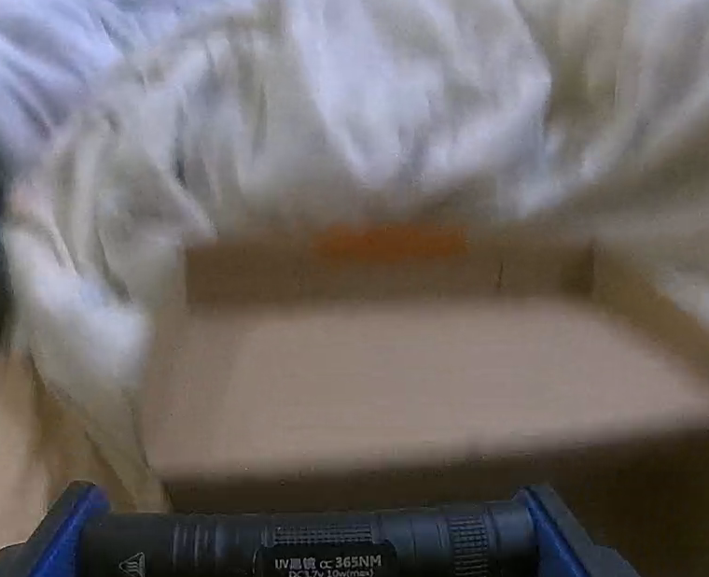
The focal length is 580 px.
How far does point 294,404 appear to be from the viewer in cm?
25.0

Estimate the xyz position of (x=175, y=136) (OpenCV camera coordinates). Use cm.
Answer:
(-12.4, -10.8, 38.2)

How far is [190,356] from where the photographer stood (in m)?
0.30

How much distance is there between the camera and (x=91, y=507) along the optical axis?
96 millimetres

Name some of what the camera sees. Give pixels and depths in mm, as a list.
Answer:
- black flashlight (308, 558): 90 mm
- open cardboard box (410, 414): 244 mm
- cream duvet (457, 105): 421 mm

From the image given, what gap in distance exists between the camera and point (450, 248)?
38.7 cm

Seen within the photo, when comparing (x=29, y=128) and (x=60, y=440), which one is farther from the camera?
(x=29, y=128)

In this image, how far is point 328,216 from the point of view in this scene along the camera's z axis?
0.38m

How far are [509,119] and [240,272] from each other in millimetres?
237

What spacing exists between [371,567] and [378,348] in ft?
0.73

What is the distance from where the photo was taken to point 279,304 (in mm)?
369

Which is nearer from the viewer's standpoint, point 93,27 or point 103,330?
point 103,330

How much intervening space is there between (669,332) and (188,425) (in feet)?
0.90

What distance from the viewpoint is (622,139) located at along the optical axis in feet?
1.36

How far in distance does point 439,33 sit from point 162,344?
1.274 ft

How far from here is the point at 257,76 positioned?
42.0cm

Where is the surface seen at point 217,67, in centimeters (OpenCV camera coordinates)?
(-10.8, -18.1, 43.4)

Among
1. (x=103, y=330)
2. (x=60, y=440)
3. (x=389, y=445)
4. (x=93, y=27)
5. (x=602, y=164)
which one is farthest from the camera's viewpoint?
(x=93, y=27)
